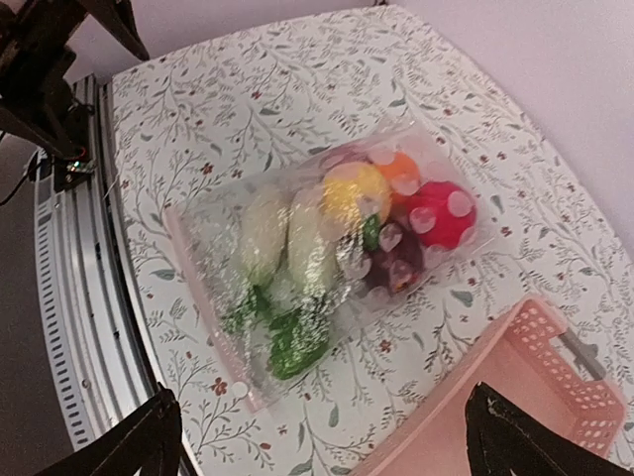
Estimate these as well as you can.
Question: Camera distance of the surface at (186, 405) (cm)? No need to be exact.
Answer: 31

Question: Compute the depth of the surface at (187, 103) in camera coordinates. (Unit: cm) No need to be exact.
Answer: 51

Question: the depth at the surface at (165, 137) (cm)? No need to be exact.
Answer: 47

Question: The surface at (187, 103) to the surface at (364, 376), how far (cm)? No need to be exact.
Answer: 49

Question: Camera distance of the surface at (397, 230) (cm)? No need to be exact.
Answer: 31

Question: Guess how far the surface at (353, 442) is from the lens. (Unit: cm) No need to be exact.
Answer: 30

